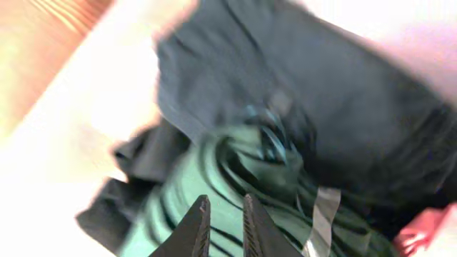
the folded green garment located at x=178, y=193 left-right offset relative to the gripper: Left by 2.7 cm.
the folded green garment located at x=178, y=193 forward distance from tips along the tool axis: 3.3 cm.
